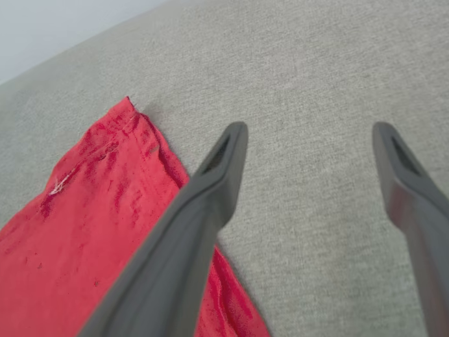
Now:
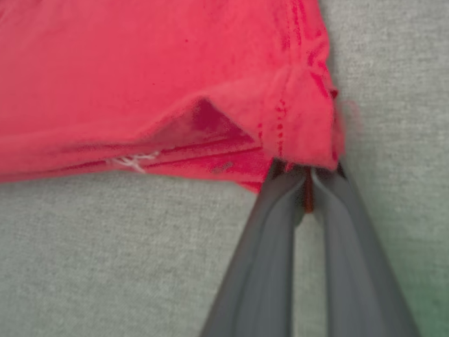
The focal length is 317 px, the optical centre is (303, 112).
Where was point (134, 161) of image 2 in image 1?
out of view
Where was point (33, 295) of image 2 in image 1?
out of view
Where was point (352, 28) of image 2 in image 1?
[270, 230]
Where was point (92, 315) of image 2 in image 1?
out of view
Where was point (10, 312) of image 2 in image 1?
out of view
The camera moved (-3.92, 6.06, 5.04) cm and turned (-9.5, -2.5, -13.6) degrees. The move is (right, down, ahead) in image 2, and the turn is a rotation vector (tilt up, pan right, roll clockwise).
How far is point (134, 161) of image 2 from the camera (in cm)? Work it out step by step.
In image 1: out of view, so can't triangulate
Depth ≈ 12.3 cm
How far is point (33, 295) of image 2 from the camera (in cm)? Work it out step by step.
In image 1: out of view, so can't triangulate
Depth ≈ 11.5 cm
